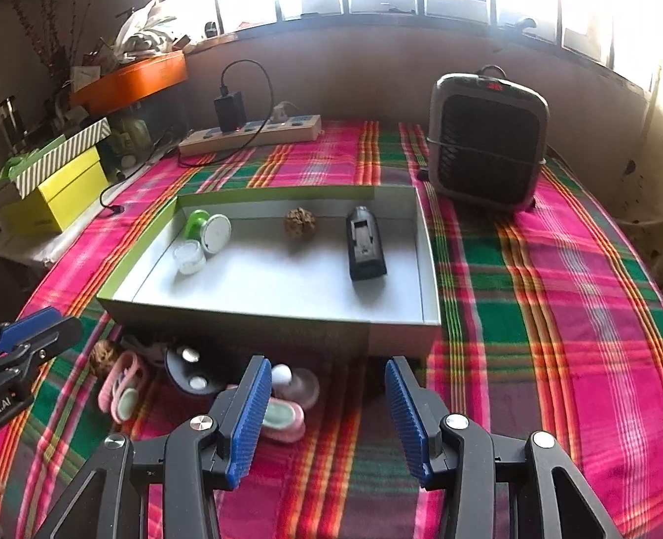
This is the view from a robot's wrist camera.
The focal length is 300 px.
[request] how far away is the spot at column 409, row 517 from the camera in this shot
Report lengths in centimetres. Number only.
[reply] 10.8
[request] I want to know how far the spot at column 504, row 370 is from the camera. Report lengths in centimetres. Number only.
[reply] 16.1
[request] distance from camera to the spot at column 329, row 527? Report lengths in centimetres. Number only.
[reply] 10.8
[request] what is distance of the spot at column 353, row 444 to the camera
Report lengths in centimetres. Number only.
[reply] 14.1
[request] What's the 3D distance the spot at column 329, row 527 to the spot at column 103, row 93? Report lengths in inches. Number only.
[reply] 28.5
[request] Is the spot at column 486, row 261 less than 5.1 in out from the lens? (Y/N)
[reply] N
